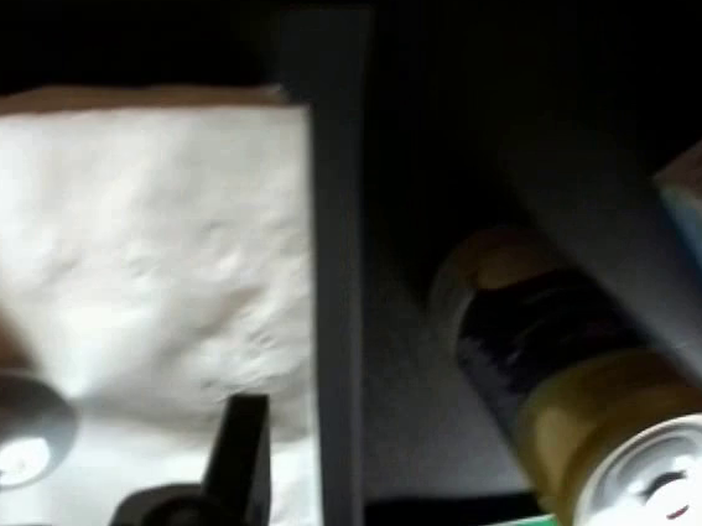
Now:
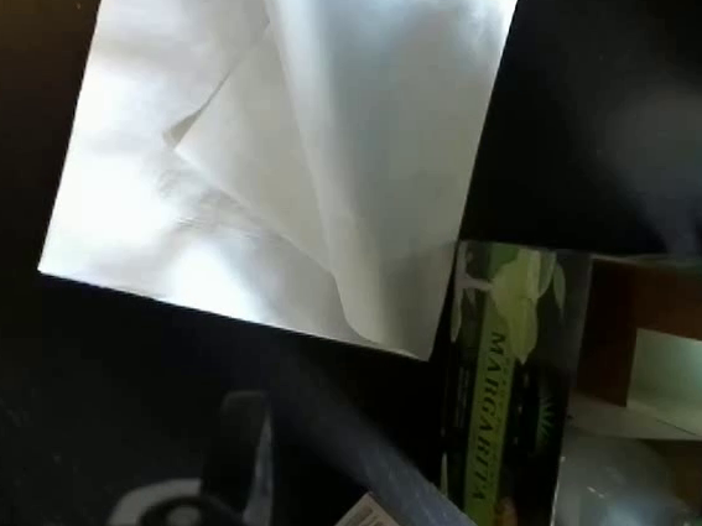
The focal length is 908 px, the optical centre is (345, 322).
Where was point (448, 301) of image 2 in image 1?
out of view
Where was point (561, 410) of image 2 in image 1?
out of view
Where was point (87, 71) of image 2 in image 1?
out of view
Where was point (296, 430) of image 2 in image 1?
[697, 10]
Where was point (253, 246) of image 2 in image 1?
out of view
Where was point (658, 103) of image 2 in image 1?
out of view
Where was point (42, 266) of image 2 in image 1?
out of view
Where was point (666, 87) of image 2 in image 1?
out of view
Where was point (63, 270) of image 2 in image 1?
out of view
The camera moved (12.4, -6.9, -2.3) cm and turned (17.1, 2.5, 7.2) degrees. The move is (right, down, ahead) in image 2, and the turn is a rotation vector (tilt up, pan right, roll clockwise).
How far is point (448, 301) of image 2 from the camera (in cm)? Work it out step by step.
Same point in image 1: out of view, so can't triangulate
Depth ≈ 38.3 cm
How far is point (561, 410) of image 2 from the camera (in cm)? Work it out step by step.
Same point in image 1: out of view, so can't triangulate
Depth ≈ 28.9 cm
